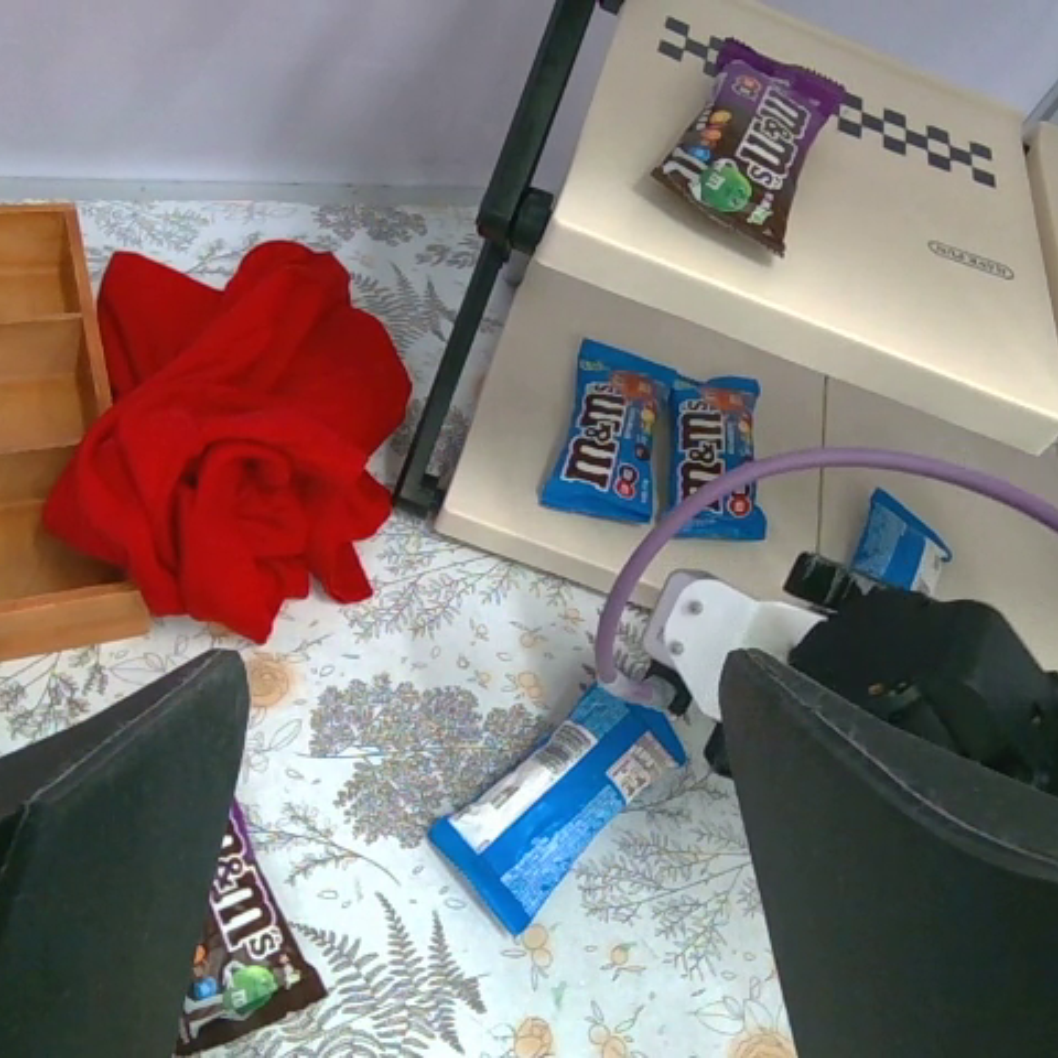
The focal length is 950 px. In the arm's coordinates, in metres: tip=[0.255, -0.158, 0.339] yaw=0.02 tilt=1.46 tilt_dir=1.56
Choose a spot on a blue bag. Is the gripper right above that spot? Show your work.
Blue bag: pixel (556, 801)
Going straight down, the gripper lands at: (301, 971)
Gap right in the image ≈ 0.114 m
Gap up in the image ≈ 0.080 m
Image right, in the arm's axes = (cos(yaw), sin(yaw)) = (cos(0.02), sin(0.02)) = (1.000, 0.020)
Image up, in the arm's axes = (-sin(yaw), cos(yaw)) = (-0.020, 1.000)
Move = gap right * image right + gap up * image up = 0.114 * (1.000, 0.020) + 0.080 * (-0.020, 1.000) = (0.112, 0.082) m
New position = tip + move = (0.255, -0.158) + (0.112, 0.082) = (0.367, -0.076) m
Length of the move = sqrt(0.112^2 + 0.082^2) = 0.139 m
Lined up (within 0.02 m)? 0.139 >= 0.02, so no
